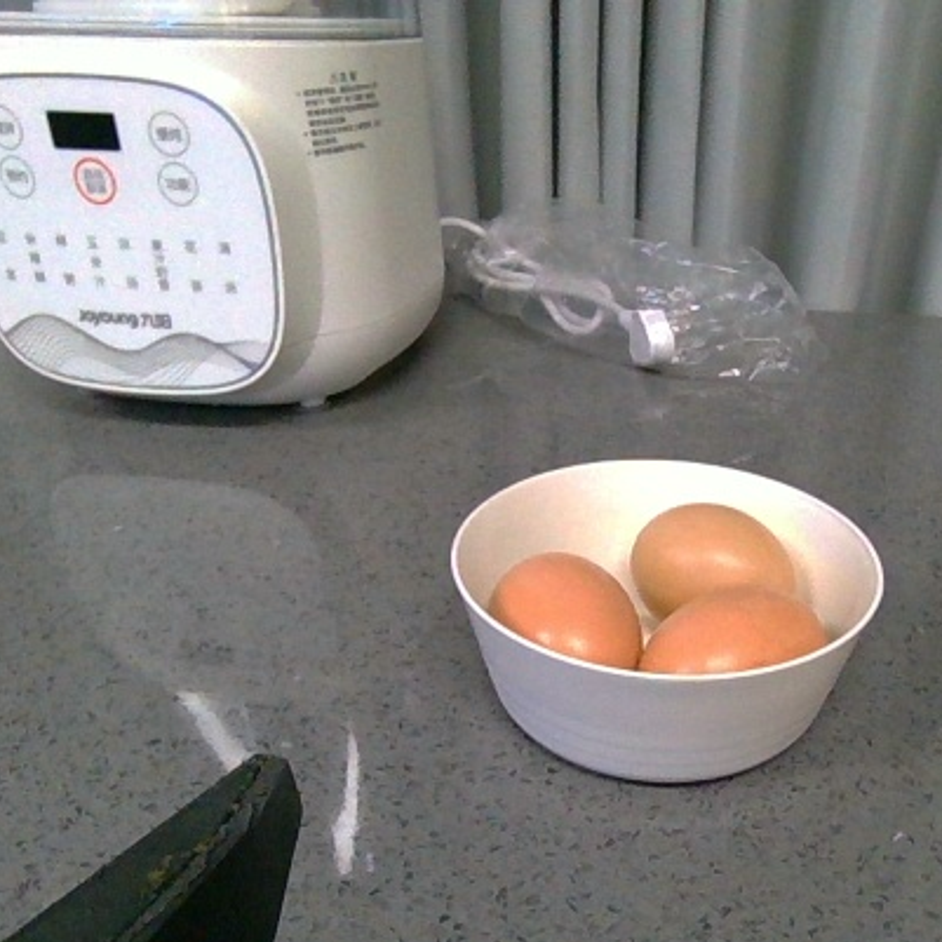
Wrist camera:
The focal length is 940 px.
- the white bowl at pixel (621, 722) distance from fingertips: 0.13 m
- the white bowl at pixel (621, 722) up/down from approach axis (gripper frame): down: 0.07 m
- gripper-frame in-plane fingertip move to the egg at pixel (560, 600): left: 0.01 m; down: 0.06 m
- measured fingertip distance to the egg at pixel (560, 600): 0.15 m
